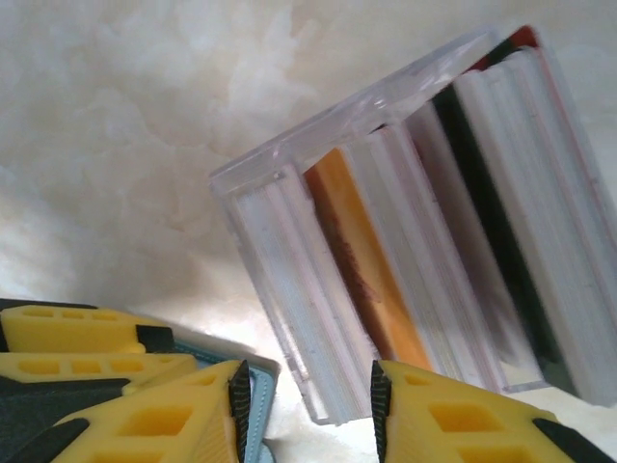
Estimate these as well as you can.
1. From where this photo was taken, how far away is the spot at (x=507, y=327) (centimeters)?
10.6 centimeters
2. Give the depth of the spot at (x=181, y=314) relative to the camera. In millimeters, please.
199 millimeters
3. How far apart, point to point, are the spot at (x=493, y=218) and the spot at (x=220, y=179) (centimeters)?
8.9 centimeters
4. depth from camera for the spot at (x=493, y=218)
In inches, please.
3.8 inches
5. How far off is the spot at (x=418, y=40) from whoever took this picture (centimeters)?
16.0 centimeters
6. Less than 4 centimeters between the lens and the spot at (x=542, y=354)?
no
